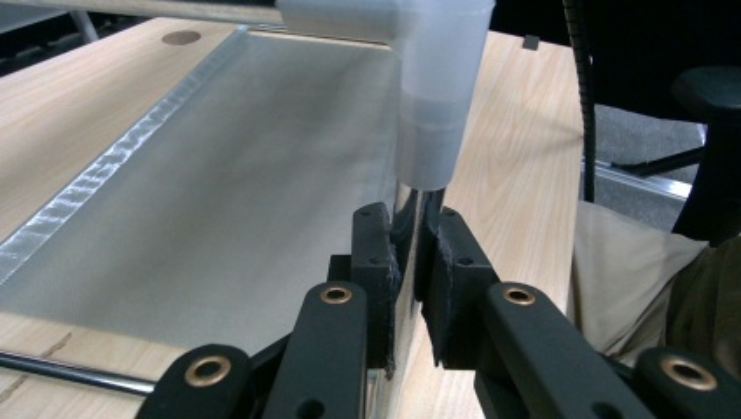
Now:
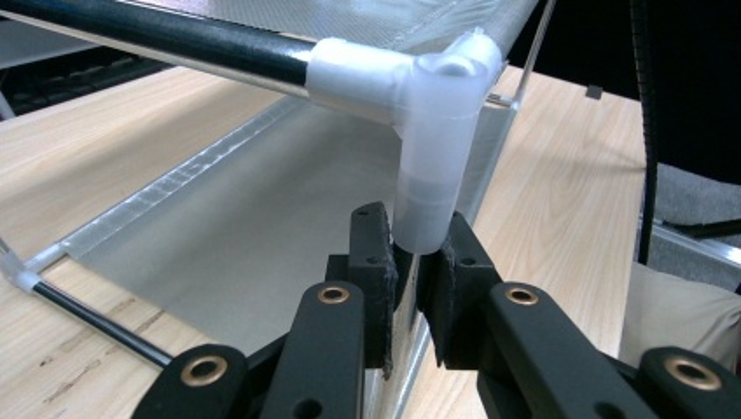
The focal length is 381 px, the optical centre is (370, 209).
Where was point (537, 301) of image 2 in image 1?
on the gripper
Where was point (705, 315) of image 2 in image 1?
[649, 267]
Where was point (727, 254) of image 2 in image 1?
[669, 188]
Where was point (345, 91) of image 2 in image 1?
moved
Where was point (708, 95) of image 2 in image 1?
[644, 33]
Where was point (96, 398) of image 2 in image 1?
out of view
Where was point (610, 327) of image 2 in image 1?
hidden
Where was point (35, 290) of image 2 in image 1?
out of view
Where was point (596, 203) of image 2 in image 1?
[536, 166]
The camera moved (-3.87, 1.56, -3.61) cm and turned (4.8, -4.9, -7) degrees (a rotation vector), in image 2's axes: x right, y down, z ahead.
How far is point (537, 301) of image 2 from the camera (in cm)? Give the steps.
Same point in image 1: it moves with the camera, so can't triangulate
Depth by eye ≈ 7.0 cm
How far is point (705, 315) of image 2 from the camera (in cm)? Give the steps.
Same point in image 1: (649, 267)
Lens distortion: small
Corrected for the turn = (649, 267) rotated by (-4.8, 4.9, 7) degrees = (697, 345)
Disparity in y = 345 - 315 = 30 px
Pixels from centre = 345 - 209 = 136 px
Depth = (focal length · move down - pixels from centre · move ahead) / disparity = (381 · 1.56 - 136 · (-3.61)) / 30 = (594.36 - (-490.96)) / 30 = 1085.32 / 30 = 36.2 cm
